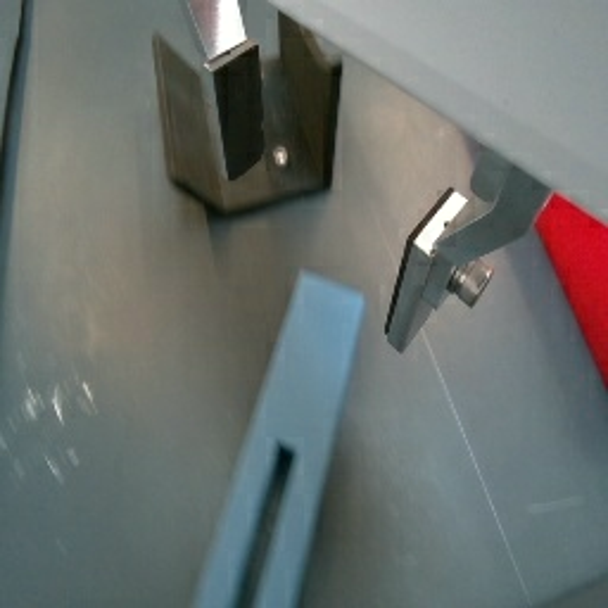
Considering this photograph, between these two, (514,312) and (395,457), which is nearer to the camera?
(395,457)

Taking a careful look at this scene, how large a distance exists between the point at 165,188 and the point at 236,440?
5.86 inches

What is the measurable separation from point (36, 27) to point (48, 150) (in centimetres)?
13.5

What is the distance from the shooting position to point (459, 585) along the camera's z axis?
0.169m

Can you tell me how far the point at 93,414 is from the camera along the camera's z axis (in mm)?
199

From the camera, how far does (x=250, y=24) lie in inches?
13.66

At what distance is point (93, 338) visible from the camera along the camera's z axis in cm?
21.7

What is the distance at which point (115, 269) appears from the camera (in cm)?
23.7

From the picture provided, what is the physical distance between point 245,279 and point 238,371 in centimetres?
4.8

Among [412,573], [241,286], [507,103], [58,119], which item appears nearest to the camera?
[507,103]

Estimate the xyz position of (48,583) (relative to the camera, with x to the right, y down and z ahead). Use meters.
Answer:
(-0.113, 0.096, 0.168)

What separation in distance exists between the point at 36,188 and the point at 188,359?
160 mm

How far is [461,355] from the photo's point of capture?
0.216 meters

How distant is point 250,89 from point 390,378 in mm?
134

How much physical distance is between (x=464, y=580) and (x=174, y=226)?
0.737 ft

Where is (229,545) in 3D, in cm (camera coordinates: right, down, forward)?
(-3.0, 8.0, 16.2)

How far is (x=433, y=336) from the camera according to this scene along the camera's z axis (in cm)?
22.0

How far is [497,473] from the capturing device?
18.9 cm

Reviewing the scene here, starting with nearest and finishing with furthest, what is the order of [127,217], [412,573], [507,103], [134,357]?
1. [507,103]
2. [412,573]
3. [134,357]
4. [127,217]

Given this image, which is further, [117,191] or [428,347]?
[117,191]

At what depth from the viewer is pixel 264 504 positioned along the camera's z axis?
0.591 ft

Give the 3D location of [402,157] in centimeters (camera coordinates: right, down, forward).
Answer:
(8.0, -8.3, 28.0)

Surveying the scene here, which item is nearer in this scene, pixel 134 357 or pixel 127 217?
pixel 134 357
